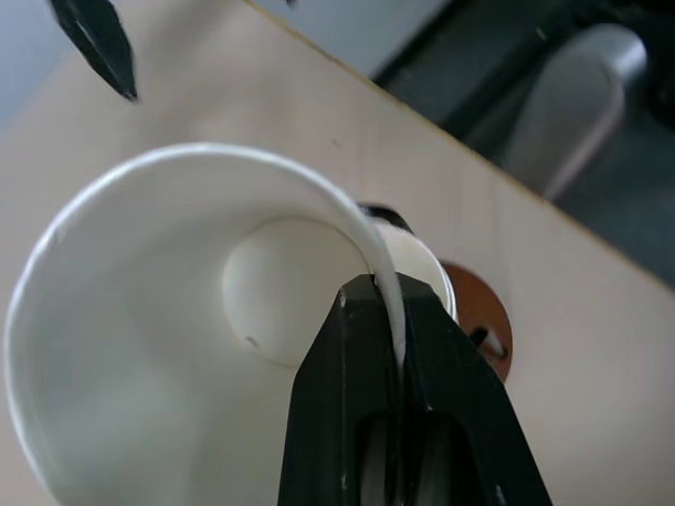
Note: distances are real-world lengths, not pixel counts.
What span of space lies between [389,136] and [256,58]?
15.4 centimetres

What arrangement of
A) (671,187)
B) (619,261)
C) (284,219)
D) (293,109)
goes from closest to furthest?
1. (284,219)
2. (619,261)
3. (293,109)
4. (671,187)

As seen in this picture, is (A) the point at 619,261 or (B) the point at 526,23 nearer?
(A) the point at 619,261

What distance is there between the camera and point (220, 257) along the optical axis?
13.6 centimetres

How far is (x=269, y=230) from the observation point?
13.4 centimetres

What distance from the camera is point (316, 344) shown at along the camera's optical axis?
0.066 m

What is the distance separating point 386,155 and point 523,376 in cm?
17.1

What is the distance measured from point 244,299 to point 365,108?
0.762ft

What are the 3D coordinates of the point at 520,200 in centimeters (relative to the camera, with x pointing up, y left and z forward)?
(3.3, -11.4, 27.2)

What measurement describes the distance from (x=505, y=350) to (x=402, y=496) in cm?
20.9

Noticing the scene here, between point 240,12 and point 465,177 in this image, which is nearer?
point 465,177

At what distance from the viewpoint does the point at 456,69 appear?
90.1 cm

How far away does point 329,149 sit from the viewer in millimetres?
333

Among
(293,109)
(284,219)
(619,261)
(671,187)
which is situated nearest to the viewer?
(284,219)

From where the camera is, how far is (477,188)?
284mm

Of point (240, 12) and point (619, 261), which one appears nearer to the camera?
point (619, 261)

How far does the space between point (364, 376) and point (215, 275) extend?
8.9 cm

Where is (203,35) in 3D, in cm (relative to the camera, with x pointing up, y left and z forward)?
(20.8, 12.8, 41.3)

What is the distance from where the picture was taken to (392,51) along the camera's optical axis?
35.48 inches

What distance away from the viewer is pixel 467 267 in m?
0.274

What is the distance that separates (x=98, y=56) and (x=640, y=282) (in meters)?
0.285

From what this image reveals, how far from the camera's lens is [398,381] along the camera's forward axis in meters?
0.065

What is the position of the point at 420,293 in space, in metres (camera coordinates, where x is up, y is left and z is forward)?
(-0.007, -0.014, 0.074)
